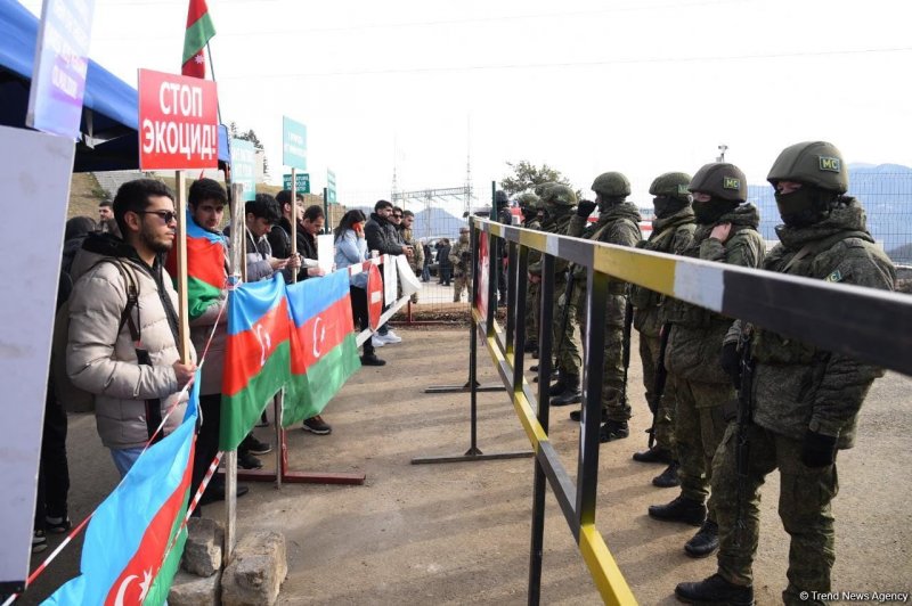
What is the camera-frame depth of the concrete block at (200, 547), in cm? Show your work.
Opposite edges: (202, 517), (202, 577)
Real size across the view ~ 29.5 cm
Size in pixels = 577 - 517 = 60 px
Focal length ~ 650 px
Depth = focal length * real size / size in pixels = 650 * 29.5 / 60 = 319.6 cm
